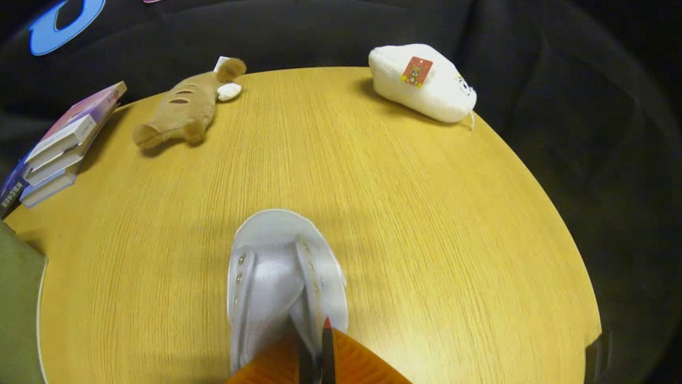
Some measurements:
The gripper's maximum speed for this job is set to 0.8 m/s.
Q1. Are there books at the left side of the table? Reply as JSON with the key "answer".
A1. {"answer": "yes"}

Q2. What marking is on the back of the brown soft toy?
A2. Darker brown stripes

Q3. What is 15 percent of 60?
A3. 9

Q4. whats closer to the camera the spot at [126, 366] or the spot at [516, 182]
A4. The spot at [126, 366]

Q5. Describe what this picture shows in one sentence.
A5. A gripper with orange parts reaches toward a white shoe on a wooden table, with two soft toys and a stack of books farther back.

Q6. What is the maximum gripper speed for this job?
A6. 0.8 m/s

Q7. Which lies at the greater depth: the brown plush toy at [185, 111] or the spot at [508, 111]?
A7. The spot at [508, 111]

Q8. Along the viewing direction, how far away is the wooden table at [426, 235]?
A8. 9.6 inches

